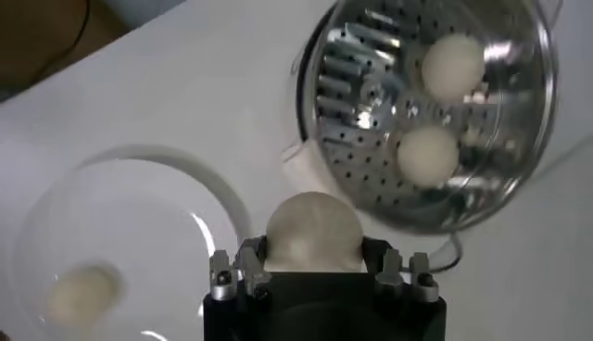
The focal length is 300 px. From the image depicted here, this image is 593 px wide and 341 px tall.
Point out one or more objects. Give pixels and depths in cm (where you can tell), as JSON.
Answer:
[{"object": "steamer", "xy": [527, 148], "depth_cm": 34.9}, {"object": "held baozi", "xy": [313, 232]}]

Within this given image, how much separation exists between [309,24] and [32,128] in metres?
0.436

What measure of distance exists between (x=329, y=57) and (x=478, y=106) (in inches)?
8.47

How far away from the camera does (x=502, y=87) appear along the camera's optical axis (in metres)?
0.405

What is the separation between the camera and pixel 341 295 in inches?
5.73

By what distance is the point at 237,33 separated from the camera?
1.535 ft

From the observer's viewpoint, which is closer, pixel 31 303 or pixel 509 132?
pixel 509 132

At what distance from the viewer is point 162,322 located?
499 millimetres

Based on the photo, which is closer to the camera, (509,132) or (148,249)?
(509,132)

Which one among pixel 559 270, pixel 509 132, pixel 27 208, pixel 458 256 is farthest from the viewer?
pixel 559 270

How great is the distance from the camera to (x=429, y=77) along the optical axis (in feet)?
1.200

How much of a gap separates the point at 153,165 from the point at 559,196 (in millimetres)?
769

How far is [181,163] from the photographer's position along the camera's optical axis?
0.475 meters

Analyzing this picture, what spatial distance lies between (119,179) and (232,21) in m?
0.292

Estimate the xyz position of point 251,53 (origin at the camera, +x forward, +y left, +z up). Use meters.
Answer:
(0.476, 0.076, 0.186)

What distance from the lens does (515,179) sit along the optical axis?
0.347 meters

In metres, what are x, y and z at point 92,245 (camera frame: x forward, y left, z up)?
(0.459, 0.317, -0.112)

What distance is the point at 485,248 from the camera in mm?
614
